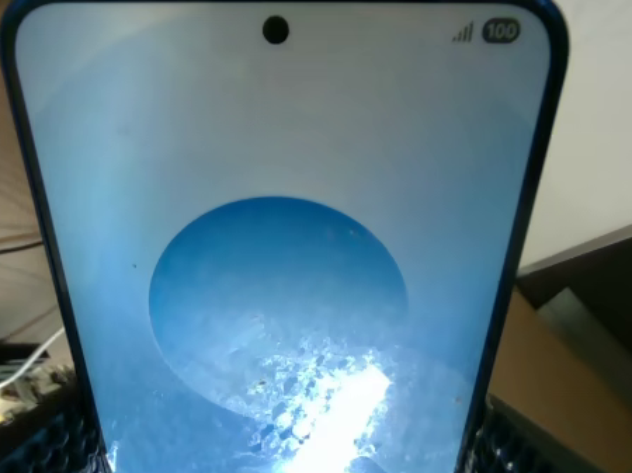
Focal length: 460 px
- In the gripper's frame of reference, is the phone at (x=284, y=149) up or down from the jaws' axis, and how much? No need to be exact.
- A correction of 6 centimeters up.
